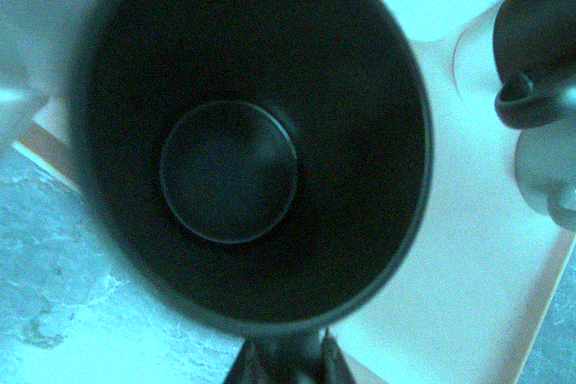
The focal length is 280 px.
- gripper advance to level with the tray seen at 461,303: 84 mm
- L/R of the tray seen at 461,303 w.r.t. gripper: right
